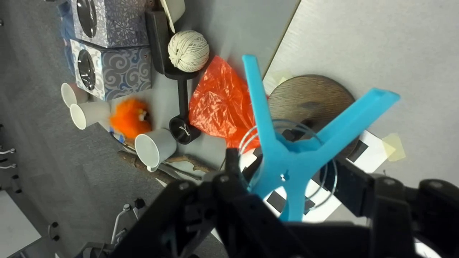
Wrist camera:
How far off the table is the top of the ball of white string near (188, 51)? 71 mm
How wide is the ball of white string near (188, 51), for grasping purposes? 82 mm
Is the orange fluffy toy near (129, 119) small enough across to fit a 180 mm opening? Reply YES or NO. YES
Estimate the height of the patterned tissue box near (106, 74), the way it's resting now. 136 mm
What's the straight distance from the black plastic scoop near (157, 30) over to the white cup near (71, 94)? 501 mm
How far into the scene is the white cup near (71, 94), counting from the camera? 864 mm
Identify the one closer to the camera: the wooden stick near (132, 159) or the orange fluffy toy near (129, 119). the orange fluffy toy
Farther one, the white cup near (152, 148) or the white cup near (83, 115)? the white cup near (83, 115)
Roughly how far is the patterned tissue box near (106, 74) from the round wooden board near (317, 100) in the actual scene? 439 mm
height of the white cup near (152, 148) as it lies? 70 mm
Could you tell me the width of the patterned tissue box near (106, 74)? 116 mm
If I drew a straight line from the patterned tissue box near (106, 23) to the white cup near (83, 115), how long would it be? 377 mm
